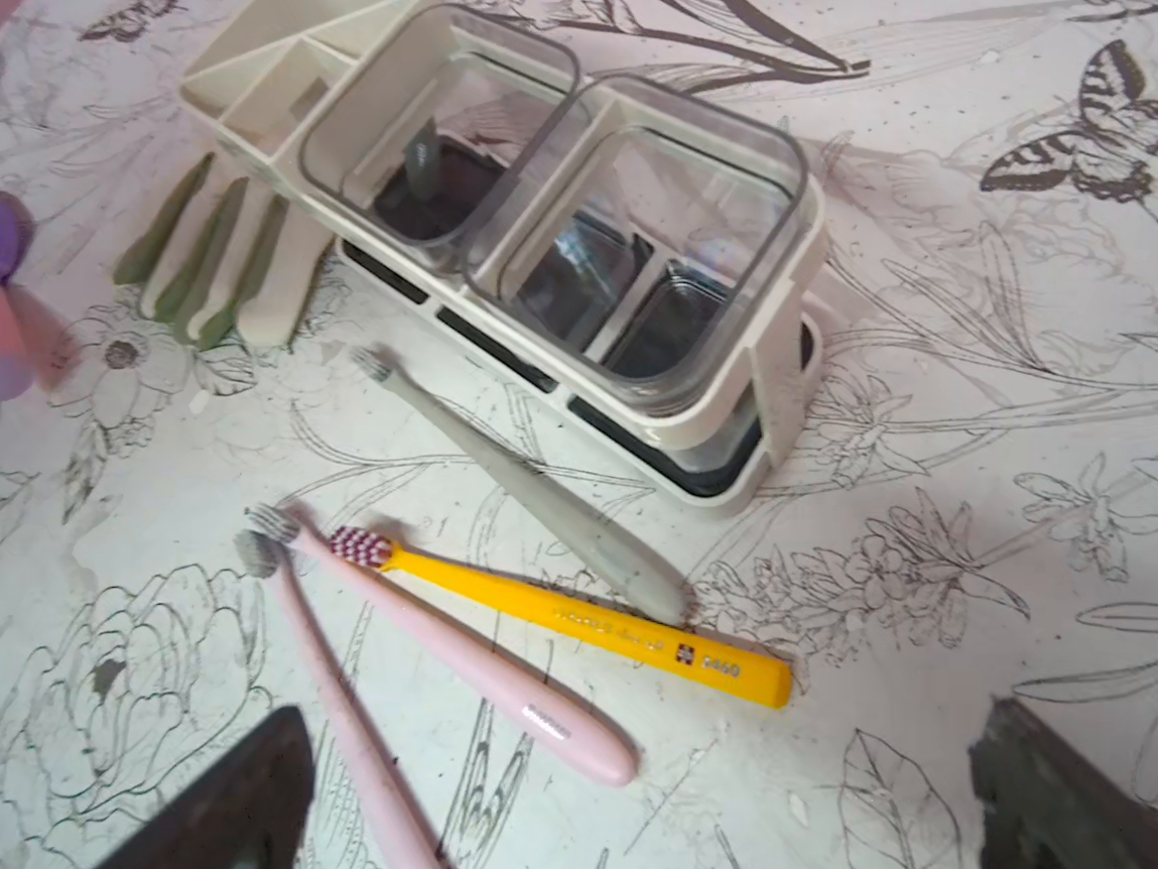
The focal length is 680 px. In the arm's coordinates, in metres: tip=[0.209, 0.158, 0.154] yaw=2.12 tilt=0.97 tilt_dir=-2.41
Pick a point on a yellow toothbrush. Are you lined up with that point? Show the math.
Yellow toothbrush: at (709, 662)
Going straight down, the gripper lands at: (759, 744)
Gap right in the picture ≈ -0.013 m
Gap up in the picture ≈ 0.022 m
Picture right, in the arm's axes = (cos(yaw), sin(yaw)) = (cos(2.12), sin(2.12)) = (-0.522, 0.853)
Picture up, in the arm's axes = (-sin(yaw), cos(yaw)) = (-0.853, -0.522)
Move = gap right × picture right + gap up × picture up = -0.013 × (-0.522, 0.853) + 0.022 × (-0.853, -0.522) = (-0.012, -0.023) m
Goal = tip + move = (0.209, 0.158) + (-0.012, -0.023) = (0.197, 0.135) m
Length of the move = √((-0.012)² + (-0.023)²) = 0.026 m
Lined up (within 0.02 m)? 0.026 ≥ 0.02, so no
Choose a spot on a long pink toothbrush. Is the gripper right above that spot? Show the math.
Long pink toothbrush: at (548, 713)
Going straight down, the gripper lands at: (759, 744)
Gap right in the picture ≈ -0.069 m
Gap up in the picture ≈ 0.008 m
Picture right, in the arm's axes = (cos(yaw), sin(yaw)) = (cos(2.12), sin(2.12)) = (-0.522, 0.853)
Picture up, in the arm's axes = (-sin(yaw), cos(yaw)) = (-0.853, -0.522)
Move = gap right × picture right + gap up × picture up = -0.069 × (-0.522, 0.853) + 0.008 × (-0.853, -0.522) = (0.029, -0.063) m
Goal = tip + move = (0.209, 0.158) + (0.029, -0.063) = (0.238, 0.095) m
Length of the move = √(0.029² + (-0.063)²) = 0.069 m
Lined up (within 0.02 m)? 0.069 ≥ 0.02, so no
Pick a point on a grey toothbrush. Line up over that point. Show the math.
Grey toothbrush: at (622, 562)
Going straight down, the gripper lands at: (759, 744)
Gap right in the picture ≈ -0.044 m
Gap up in the picture ≈ 0.054 m
Picture right, in the arm's axes = (cos(yaw), sin(yaw)) = (cos(2.12), sin(2.12)) = (-0.522, 0.853)
Picture up, in the arm's axes = (-sin(yaw), cos(yaw)) = (-0.853, -0.522)
Move = gap right × picture right + gap up × picture up = -0.044 × (-0.522, 0.853) + 0.054 × (-0.853, -0.522) = (-0.023, -0.066) m
Goal = tip + move = (0.209, 0.158) + (-0.023, -0.066) = (0.186, 0.092) m
Length of the move = √((-0.023)² + (-0.066)²) = 0.070 m
Already lined up (within 0.02 m)? 0.070 ≥ 0.02, so no
